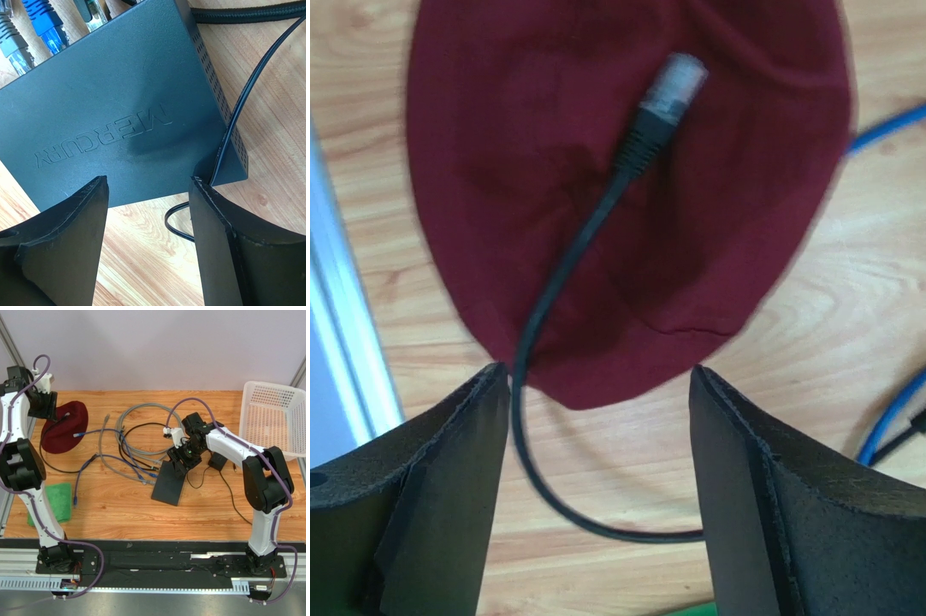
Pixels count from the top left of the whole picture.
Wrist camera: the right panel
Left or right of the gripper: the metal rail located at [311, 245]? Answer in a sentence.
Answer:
To center on the metal rail located at [311, 245], the arm must translate left.
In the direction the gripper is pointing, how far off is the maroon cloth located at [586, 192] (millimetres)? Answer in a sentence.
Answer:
To be level with the maroon cloth located at [586, 192], the gripper must still advance 95 millimetres.
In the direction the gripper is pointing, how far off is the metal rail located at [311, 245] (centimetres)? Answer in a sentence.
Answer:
Along the gripper's pointing direction, the metal rail located at [311, 245] lies ahead of the fingertips by 12.4 centimetres.
